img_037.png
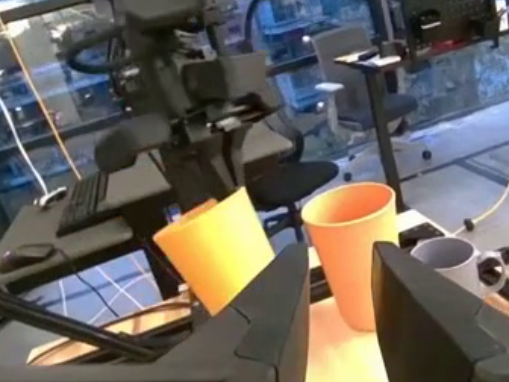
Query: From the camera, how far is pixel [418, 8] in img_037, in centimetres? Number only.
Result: 219.7
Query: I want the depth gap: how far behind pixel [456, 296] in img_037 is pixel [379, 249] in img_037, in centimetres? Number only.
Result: 2.4
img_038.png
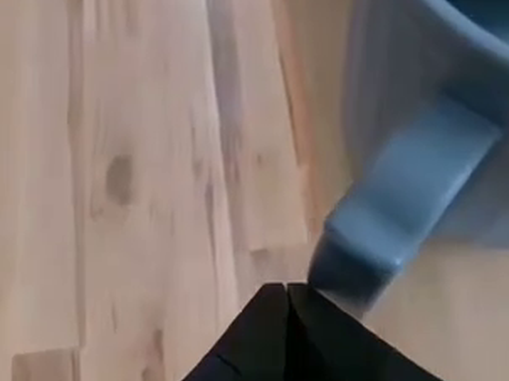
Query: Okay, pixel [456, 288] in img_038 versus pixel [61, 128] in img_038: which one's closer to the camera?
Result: pixel [456, 288] in img_038
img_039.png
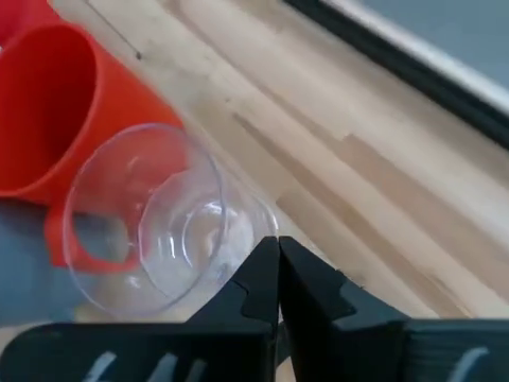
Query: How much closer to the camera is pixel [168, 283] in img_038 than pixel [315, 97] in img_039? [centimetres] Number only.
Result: 5.0
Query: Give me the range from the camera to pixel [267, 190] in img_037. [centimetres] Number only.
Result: 247.2
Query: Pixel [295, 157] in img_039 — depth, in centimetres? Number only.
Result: 35.2
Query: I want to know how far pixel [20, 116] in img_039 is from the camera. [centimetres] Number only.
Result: 18.1
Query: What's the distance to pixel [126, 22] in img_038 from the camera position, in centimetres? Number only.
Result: 37.5
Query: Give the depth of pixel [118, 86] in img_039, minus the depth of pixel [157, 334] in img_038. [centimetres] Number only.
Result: -14.7
